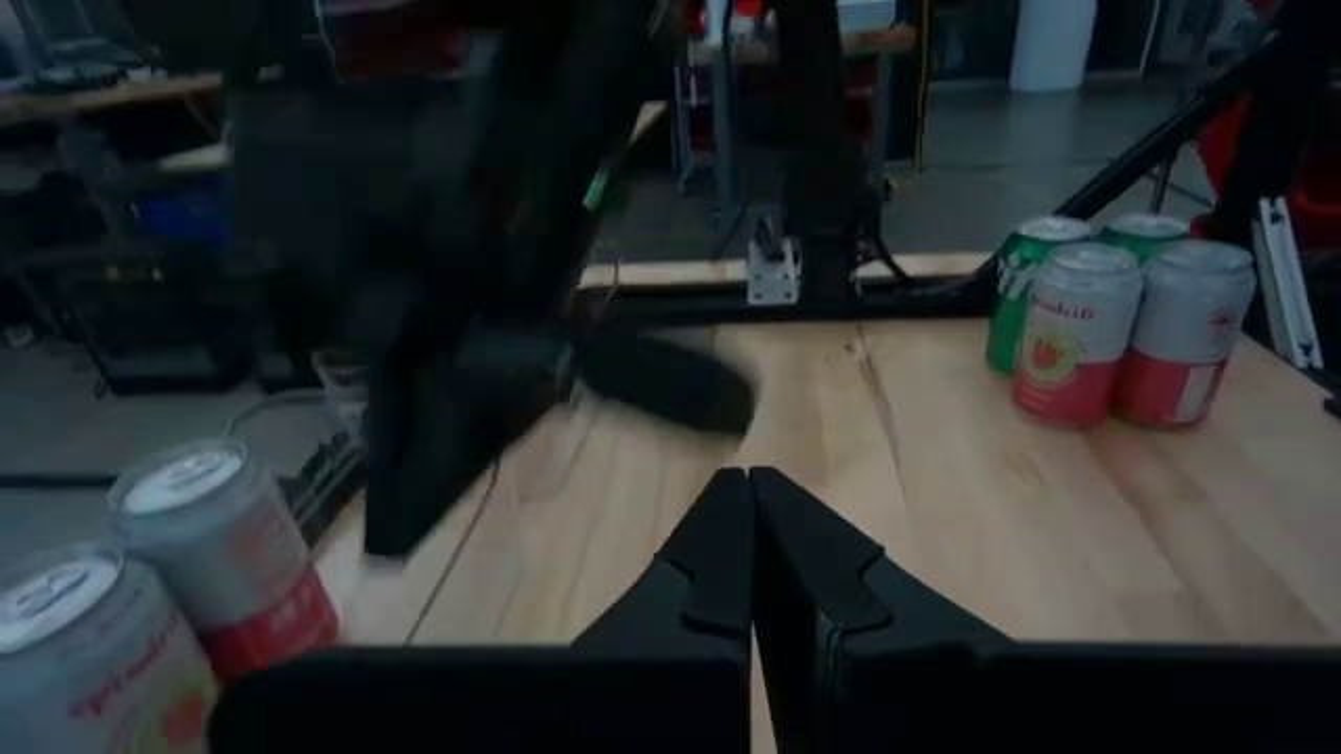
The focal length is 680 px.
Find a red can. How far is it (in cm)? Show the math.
Position in the image: (1199, 275)
Endpoints: (1164, 425), (1209, 242)
Apparent size = sqrt((1209 - 1164)**2 + (425 - 242)**2) = 188 px
Physical size ~ 12.8 cm
Distance from the camera = focal length * physical size / apparent size = 680 * 12.8 / 188 = 46.3 cm
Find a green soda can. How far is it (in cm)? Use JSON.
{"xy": [1142, 231], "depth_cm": 49.1}
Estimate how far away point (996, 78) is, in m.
5.25
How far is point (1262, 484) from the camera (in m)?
0.43
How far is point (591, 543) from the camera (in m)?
0.43
